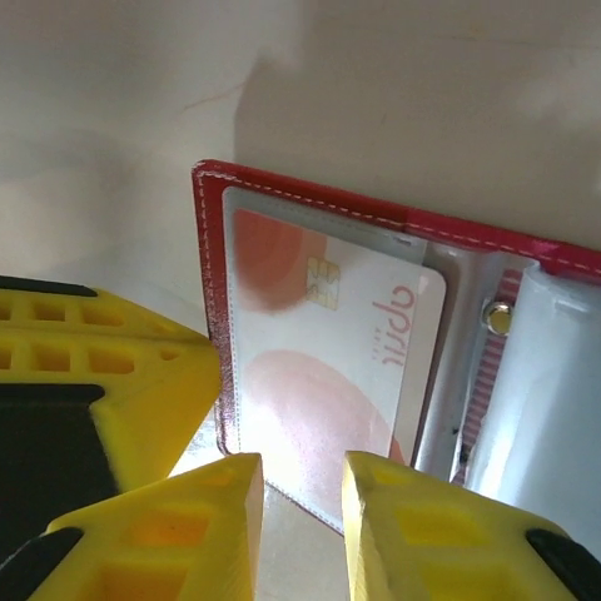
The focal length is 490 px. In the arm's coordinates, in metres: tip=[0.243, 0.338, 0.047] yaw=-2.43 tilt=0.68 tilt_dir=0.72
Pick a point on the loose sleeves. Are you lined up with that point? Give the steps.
Loose sleeves: pixel (600, 413)
Spot straight below the gripper: (374, 409)
Error right in the image ≈ 0.042 m
Error up in the image ≈ 0.022 m
Image right, in the arm's axes = (cos(yaw), sin(yaw)) = (cos(-2.43), sin(-2.43)) = (-0.757, -0.653)
Image up, in the arm's axes = (-sin(yaw), cos(yaw)) = (0.653, -0.757)
Move = error right × image right + error up × image up = 0.042 × (-0.757, -0.653) + 0.022 × (0.653, -0.757) = (-0.017, -0.044) m
New position = tip + move = (0.243, 0.338) + (-0.017, -0.044) = (0.226, 0.294) m
Distance to move = √((-0.017)² + (-0.044)²) = 0.047 m
Lined up (within 0.02 m)? 0.047 ≥ 0.02, so no
